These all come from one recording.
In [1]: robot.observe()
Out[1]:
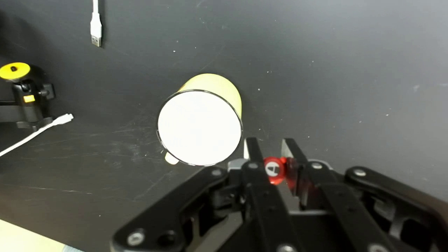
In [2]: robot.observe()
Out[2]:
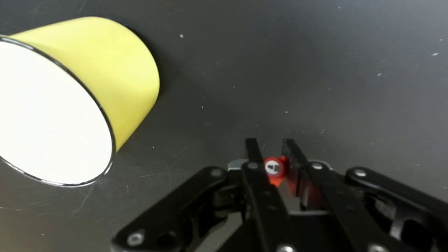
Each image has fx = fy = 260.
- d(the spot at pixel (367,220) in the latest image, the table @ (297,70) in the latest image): 14 centimeters.
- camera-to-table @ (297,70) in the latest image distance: 20 centimeters.
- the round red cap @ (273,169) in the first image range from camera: 16 centimeters.
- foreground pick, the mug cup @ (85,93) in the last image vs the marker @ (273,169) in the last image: The mug cup.
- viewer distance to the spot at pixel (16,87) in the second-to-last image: 34 centimeters.
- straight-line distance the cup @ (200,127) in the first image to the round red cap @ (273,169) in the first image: 14 centimeters.
